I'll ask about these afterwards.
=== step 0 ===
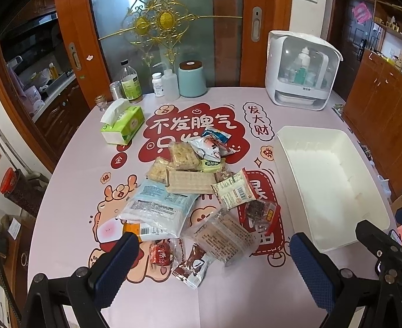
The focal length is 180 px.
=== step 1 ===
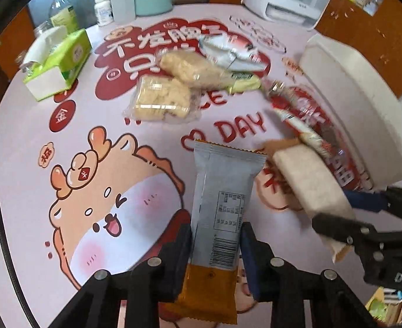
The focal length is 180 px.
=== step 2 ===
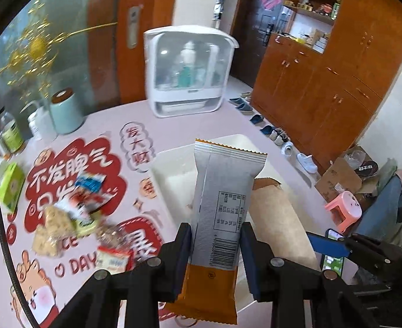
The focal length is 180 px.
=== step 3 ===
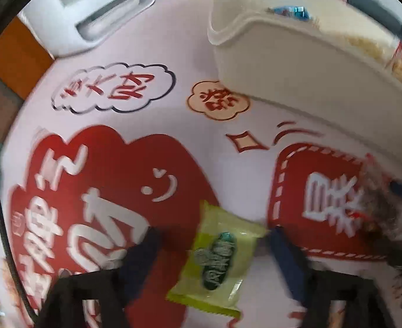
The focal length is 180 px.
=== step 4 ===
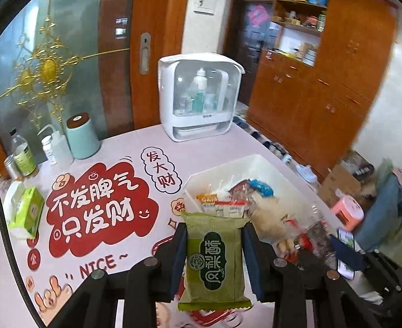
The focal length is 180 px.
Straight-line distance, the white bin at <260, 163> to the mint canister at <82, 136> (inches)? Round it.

22

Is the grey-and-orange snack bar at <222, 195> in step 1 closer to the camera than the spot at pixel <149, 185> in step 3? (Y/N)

Y

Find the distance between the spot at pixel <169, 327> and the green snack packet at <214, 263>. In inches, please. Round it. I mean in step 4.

11

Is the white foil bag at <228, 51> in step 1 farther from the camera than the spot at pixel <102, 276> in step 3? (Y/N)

Y

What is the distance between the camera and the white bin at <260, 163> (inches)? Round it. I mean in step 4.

19

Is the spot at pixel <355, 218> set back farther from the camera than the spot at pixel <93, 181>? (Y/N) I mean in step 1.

N

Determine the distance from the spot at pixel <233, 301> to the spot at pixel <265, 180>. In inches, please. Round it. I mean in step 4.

17

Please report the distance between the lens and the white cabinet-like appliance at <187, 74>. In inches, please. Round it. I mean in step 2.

21

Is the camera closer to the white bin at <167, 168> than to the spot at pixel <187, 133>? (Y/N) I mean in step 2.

Y

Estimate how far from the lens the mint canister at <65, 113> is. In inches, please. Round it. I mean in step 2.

18

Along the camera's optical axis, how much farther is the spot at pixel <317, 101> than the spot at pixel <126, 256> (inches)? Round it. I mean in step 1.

5

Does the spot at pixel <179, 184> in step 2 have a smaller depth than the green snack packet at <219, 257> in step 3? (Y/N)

N

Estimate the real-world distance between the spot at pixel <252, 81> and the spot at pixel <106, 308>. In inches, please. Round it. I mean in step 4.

123

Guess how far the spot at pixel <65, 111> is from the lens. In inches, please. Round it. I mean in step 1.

9

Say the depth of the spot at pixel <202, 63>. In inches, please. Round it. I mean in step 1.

8

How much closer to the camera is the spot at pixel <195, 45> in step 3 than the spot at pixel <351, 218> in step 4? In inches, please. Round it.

31

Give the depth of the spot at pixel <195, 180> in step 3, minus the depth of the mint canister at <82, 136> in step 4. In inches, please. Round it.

-14

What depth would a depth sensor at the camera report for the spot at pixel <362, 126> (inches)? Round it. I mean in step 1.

8

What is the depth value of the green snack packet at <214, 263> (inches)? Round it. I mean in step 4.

4

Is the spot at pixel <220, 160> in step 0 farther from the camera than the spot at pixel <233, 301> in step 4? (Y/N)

Y

